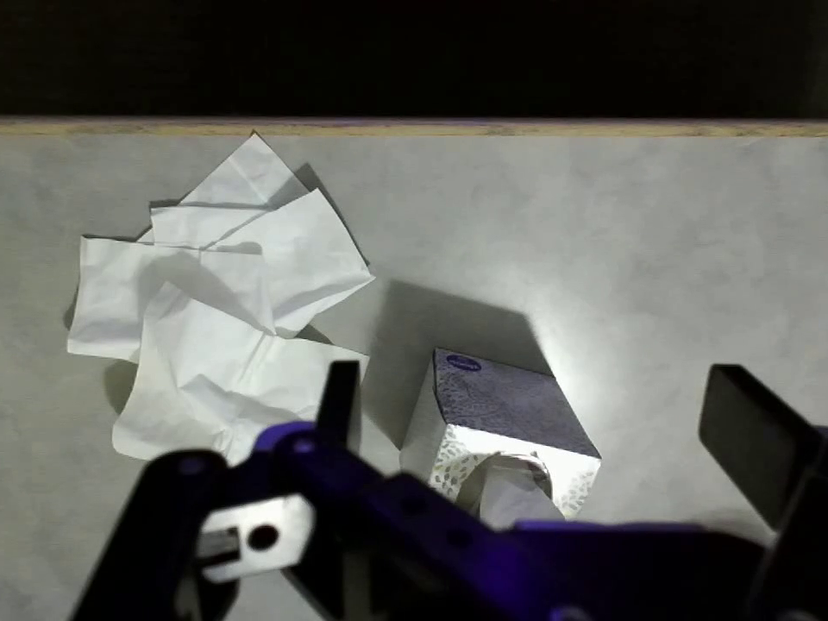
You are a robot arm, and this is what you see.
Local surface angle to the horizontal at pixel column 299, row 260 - 7°
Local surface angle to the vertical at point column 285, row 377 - 63°
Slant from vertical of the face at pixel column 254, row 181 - 86°
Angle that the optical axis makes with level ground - 69°
